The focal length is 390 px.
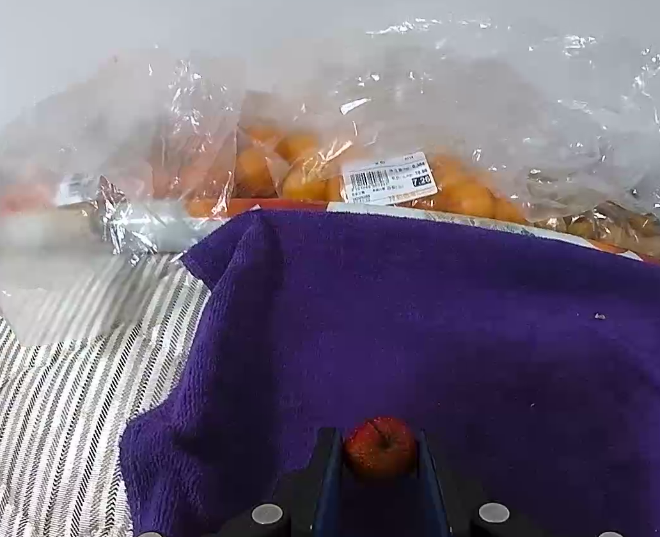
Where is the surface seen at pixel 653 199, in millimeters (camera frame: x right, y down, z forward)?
(232, -64, 215)

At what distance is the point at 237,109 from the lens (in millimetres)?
235

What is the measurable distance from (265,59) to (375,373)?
257 mm

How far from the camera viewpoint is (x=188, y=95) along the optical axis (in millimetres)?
236

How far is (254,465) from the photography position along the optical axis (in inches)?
4.84

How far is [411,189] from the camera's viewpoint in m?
0.247

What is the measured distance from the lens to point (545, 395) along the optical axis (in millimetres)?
153

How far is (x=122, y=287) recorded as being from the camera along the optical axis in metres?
0.208

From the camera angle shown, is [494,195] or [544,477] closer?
[544,477]

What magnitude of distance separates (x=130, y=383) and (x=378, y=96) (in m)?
0.235

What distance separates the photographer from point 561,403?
149 millimetres

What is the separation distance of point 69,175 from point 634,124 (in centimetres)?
41.1

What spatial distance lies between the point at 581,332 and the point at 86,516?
0.257 metres

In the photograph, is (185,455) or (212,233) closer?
(185,455)

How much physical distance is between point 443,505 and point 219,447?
7.3cm

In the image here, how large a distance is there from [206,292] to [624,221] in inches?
12.18

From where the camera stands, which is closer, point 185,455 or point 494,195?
point 185,455

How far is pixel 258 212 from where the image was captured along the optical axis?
19.4 centimetres

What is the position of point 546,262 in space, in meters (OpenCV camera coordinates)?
(0.119, -0.007, 0.195)

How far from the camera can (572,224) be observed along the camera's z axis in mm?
247

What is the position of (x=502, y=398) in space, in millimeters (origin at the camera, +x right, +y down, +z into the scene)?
(75, 55, 152)

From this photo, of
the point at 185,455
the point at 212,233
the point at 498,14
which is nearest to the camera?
the point at 185,455

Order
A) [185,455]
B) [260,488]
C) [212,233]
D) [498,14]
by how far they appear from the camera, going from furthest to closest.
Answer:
[498,14], [212,233], [260,488], [185,455]
